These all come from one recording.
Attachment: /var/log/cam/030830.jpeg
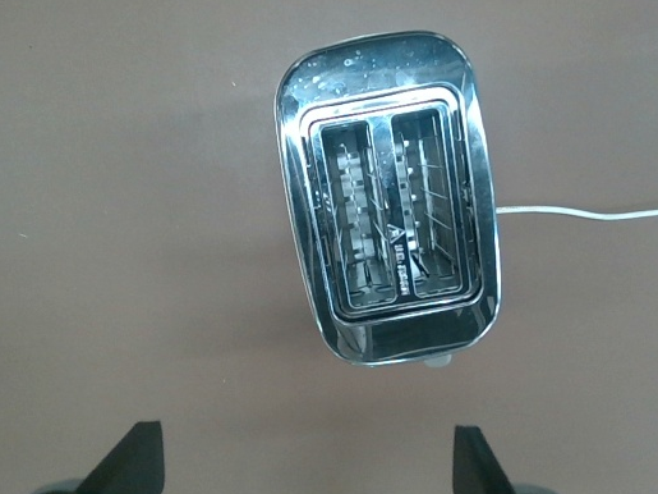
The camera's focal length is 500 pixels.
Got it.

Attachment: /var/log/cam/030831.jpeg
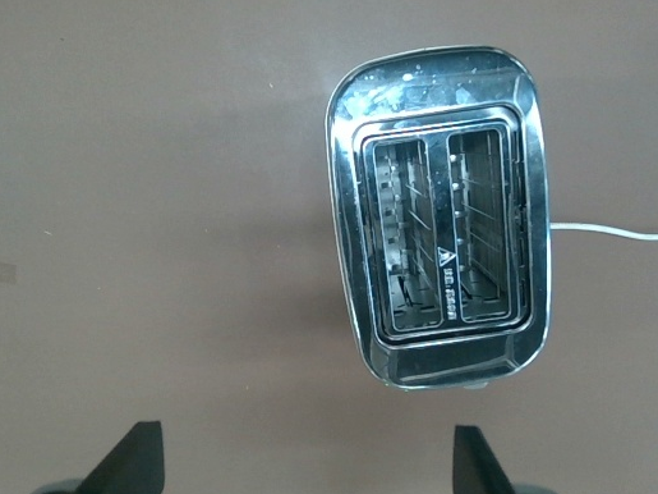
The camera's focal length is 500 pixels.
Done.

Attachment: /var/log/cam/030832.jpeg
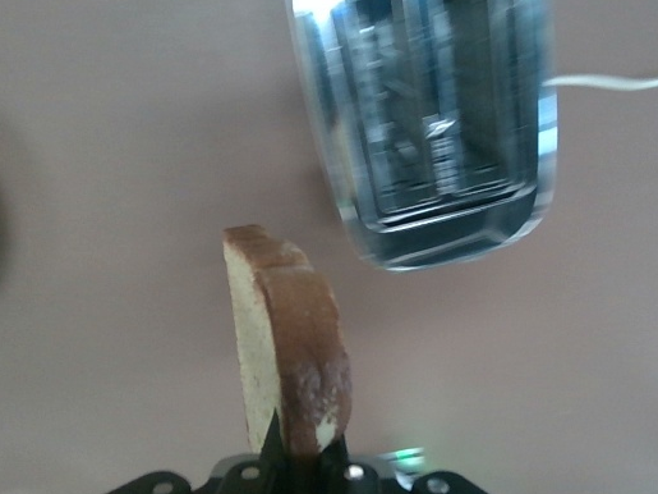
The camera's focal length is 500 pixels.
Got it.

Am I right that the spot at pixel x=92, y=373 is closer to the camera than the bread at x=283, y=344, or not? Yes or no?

no

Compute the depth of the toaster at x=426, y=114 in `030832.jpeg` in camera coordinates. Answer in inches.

It's about 12.9 inches away.

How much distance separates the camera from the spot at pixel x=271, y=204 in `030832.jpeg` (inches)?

Somewhere near 21.0 inches.

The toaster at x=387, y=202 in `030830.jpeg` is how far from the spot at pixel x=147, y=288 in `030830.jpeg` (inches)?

About 13.1 inches, straight-line.

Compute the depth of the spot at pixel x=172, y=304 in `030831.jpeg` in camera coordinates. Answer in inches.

22.2 inches or so.

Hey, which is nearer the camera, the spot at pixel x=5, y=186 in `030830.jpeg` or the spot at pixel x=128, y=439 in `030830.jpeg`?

The spot at pixel x=128, y=439 in `030830.jpeg`, it seems.

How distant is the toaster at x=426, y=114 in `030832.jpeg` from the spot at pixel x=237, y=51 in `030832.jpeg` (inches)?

Looks like 8.9 inches.

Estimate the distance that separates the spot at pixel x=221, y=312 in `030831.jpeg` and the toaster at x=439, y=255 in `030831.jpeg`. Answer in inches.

Around 11.6 inches, point to point.

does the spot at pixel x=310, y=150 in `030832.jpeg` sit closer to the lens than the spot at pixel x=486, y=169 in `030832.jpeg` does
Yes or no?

no

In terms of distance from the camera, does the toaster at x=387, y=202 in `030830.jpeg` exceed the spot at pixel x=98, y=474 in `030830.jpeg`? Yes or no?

yes

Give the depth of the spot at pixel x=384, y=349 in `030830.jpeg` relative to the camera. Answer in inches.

Maybe 15.4 inches.

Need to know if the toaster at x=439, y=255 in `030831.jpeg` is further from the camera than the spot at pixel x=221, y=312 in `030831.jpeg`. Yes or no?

no

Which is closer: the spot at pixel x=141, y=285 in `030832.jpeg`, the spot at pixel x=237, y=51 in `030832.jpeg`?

The spot at pixel x=237, y=51 in `030832.jpeg` is closest.

